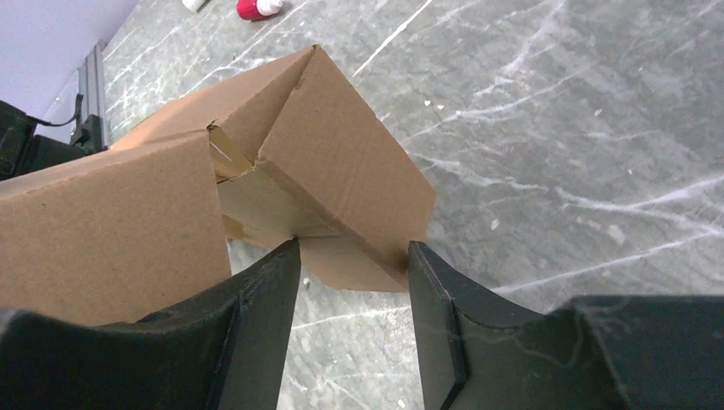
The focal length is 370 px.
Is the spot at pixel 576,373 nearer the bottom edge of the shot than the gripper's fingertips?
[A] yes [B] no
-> A
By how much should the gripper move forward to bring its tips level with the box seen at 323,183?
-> 6 mm
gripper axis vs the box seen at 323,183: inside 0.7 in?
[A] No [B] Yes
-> A
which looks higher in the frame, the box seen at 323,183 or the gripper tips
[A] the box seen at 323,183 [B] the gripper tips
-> A
